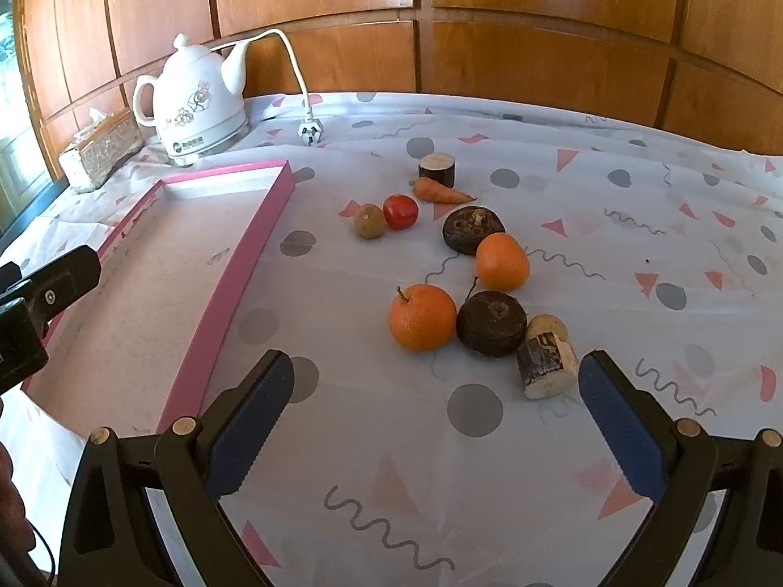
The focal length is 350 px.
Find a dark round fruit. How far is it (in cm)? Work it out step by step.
Position in the image: (491, 322)
Edge pixels: (457, 315), (526, 332)
Size in pixels = √((526 − 457)² + (332 − 315)²) = 71 px
Real size ≈ 4.1 cm
Distance = focal length × real size / size in pixels = 350 × 4.1 / 71 = 20.2 cm
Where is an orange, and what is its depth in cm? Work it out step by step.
Position in the image: (422, 317)
Edge pixels: (388, 317), (456, 317)
Size in pixels = 456 − 388 = 68 px
Real size ≈ 3.9 cm
Distance = focal length × real size / size in pixels = 350 × 3.9 / 68 = 20.1 cm
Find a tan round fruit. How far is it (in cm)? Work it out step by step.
Position in the image: (369, 220)
Edge pixels: (369, 204), (369, 239)
Size in pixels = 239 − 204 = 35 px
Real size ≈ 2.9 cm
Distance = focal length × real size / size in pixels = 350 × 2.9 / 35 = 29.0 cm
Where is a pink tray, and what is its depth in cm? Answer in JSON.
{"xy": [228, 273], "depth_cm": 20.7}
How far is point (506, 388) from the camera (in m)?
0.184
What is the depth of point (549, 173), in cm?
36.7
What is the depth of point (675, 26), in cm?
35.0
